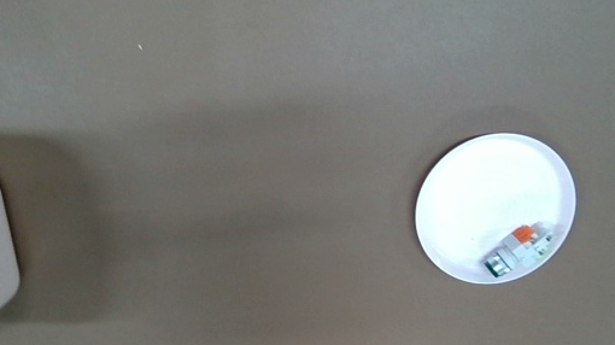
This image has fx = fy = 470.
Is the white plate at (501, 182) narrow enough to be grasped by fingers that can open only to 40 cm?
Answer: yes
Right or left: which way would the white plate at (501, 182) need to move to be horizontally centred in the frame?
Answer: left
